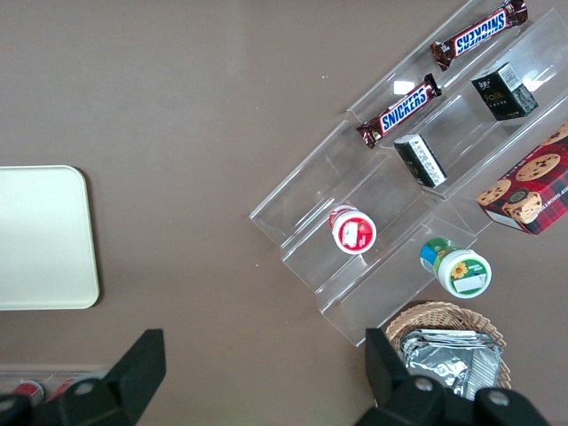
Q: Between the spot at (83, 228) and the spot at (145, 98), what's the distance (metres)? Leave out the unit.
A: 0.247
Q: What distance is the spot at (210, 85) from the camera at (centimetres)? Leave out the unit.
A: 56.7
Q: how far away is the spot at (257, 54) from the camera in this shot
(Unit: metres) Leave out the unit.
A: 0.558
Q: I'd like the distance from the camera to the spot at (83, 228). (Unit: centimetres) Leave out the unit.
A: 60.7
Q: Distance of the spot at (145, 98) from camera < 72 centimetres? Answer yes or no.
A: Yes
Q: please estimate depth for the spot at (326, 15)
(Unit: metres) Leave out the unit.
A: 0.549
